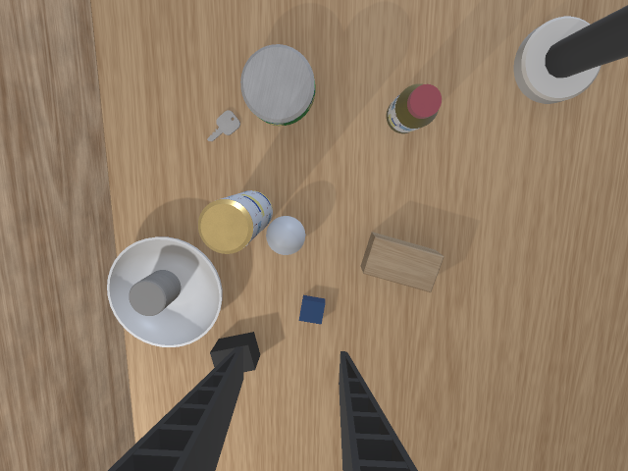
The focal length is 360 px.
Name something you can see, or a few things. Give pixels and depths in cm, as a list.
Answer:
- block (401,262): 43.5 cm
- bottle (414,108): 34.4 cm
- can (235,221): 33.4 cm
- ball (286,235): 42.3 cm
- key (225,125): 44.5 cm

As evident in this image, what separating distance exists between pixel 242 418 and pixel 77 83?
792mm

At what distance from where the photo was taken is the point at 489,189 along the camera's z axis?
1.485ft

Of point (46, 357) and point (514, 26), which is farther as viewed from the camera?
point (46, 357)

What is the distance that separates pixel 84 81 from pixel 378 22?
736 millimetres

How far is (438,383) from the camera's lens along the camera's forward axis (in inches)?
19.87

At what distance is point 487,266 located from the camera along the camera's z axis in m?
0.471

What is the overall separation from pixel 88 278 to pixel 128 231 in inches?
18.84

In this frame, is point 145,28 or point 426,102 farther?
point 145,28

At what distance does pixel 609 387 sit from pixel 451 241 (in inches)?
12.16

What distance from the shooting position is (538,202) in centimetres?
45.3

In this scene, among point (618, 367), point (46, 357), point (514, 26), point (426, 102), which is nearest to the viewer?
point (426, 102)

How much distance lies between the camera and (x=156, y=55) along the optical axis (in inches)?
17.16

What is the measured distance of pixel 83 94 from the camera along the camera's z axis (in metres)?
0.824

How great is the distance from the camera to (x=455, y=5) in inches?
16.33

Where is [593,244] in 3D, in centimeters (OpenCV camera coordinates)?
(36.0, 1.2, 46.1)

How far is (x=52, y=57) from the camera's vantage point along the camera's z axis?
2.390ft

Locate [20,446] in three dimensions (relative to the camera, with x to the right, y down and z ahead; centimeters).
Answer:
(-54.3, 39.1, 66.0)
